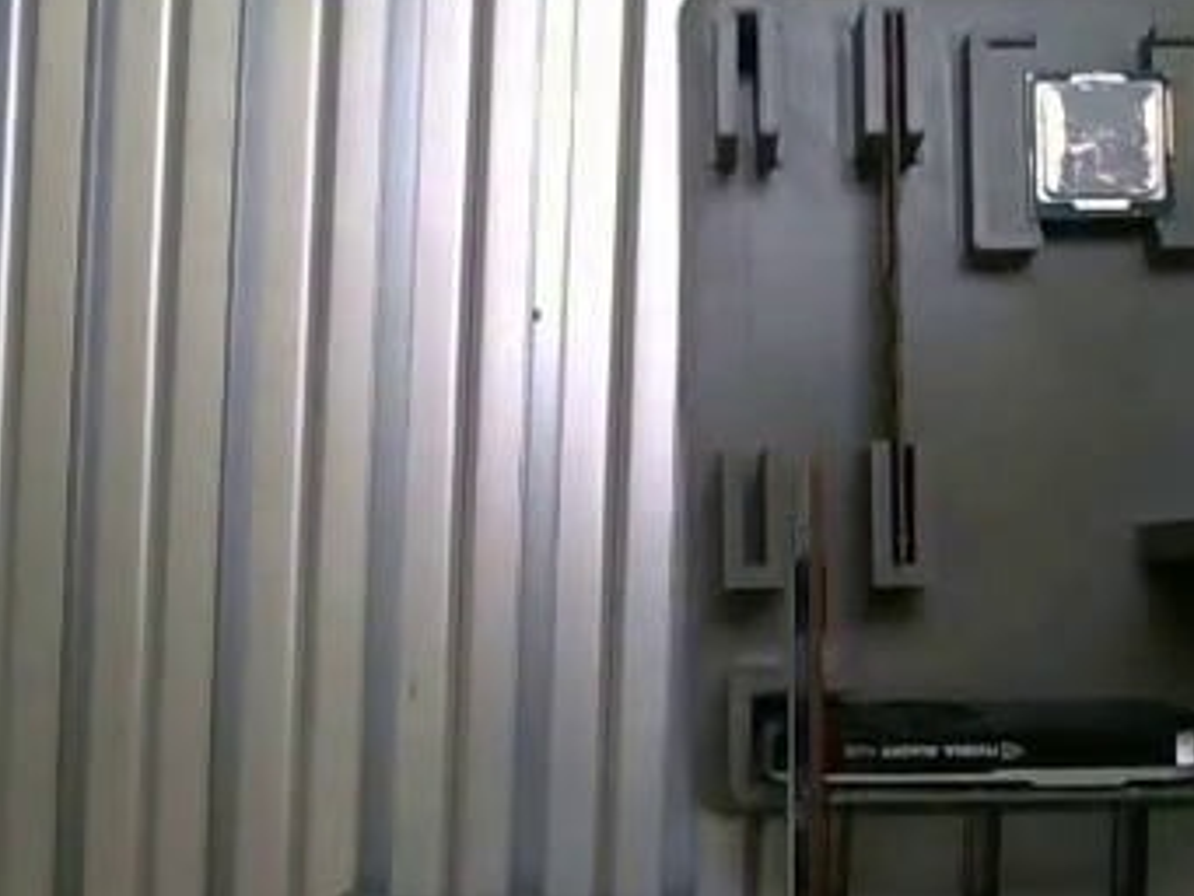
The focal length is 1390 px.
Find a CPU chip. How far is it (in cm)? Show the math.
Pixel: (1104, 138)
Edge pixels: (1099, 71), (1099, 218)
Apparent size = 218 - 71 = 147 px
Actual size: about 3.6 cm
Depth = focal length * actual size / apparent size = 1390 * 3.6 / 147 = 34.0 cm
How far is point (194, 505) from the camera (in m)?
0.358
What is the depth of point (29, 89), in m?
0.359
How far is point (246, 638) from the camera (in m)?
0.358
